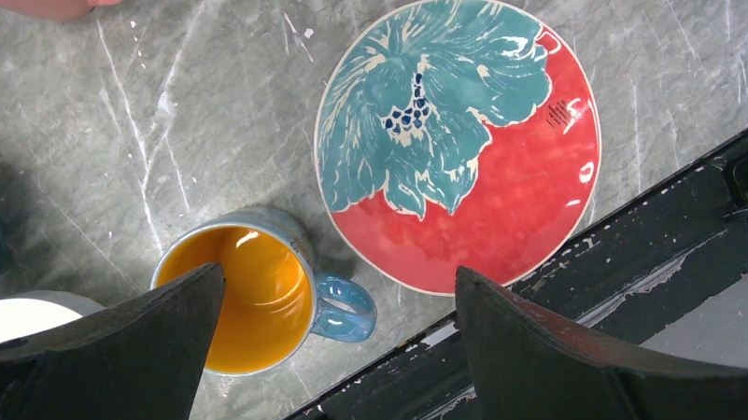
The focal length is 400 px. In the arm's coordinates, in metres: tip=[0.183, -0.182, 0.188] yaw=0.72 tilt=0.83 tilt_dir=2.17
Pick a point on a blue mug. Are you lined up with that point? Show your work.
Blue mug: pixel (345, 326)
Going straight down, the gripper lands at: (317, 232)
Offset right in the image ≈ 0.012 m
Offset up in the image ≈ -0.045 m
Image right, in the arm's axes = (cos(yaw), sin(yaw)) = (cos(0.72), sin(0.72)) = (0.752, 0.659)
Image up, in the arm's axes = (-sin(yaw), cos(yaw)) = (-0.659, 0.752)
Move = offset right × image right + offset up × image up = 0.012 × (0.752, 0.659) + (-0.045) × (-0.659, 0.752) = (0.039, -0.026) m
Target = tip + move = (0.183, -0.182) + (0.039, -0.026) = (0.222, -0.208) m
Distance to move = √(0.039² + (-0.026)²) = 0.047 m
Lined up (within 0.02 m)? 0.047 ≥ 0.02, so no
